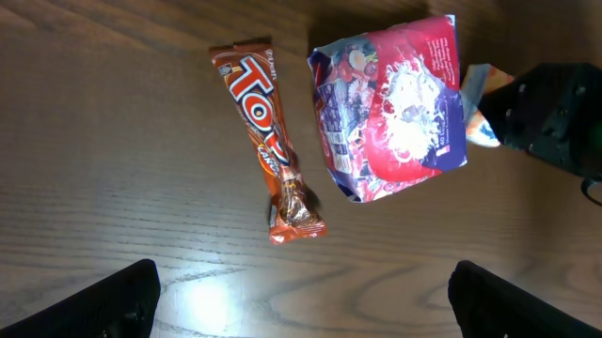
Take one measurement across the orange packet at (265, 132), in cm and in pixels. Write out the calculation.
Real span ≈ 17.1 cm
Edges: (239, 45), (297, 238)
Span in pixels = √((297 - 239)² + (238 - 45)²) = 202 px
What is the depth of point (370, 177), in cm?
24.7
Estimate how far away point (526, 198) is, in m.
0.389
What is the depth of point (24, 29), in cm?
20.8
